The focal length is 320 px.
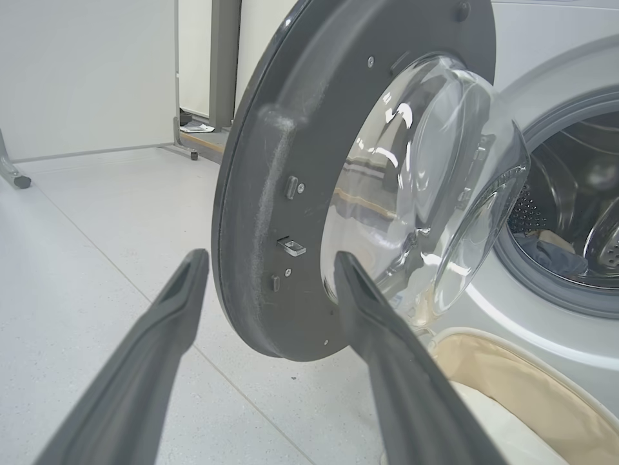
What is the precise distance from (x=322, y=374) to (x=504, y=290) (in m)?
0.383

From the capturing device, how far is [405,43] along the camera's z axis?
0.813 ft

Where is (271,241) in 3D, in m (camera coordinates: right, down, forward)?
(-0.026, 0.006, 0.227)

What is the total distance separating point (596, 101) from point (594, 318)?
0.329 m

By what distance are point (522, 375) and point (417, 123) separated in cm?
54.9

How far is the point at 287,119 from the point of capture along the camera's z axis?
0.203 metres

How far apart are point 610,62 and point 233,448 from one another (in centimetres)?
78.4

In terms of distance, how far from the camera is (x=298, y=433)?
0.565m

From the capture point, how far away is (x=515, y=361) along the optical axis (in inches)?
22.82

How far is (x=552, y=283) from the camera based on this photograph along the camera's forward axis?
0.547 metres

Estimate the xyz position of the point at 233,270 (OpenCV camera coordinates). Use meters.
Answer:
(-0.056, 0.028, 0.235)

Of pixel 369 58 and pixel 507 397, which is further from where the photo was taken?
pixel 507 397

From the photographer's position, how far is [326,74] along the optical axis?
0.208 meters

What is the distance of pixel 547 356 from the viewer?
54.9 centimetres

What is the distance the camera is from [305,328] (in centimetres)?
30.1

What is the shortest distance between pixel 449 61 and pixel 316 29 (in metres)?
0.124

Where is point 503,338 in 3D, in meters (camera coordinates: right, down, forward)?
(0.344, 0.187, 0.587)

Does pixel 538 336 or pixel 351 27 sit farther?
pixel 538 336

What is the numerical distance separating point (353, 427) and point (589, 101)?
62.7cm

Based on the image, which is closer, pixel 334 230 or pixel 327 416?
pixel 334 230

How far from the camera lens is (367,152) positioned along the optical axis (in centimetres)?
24.0
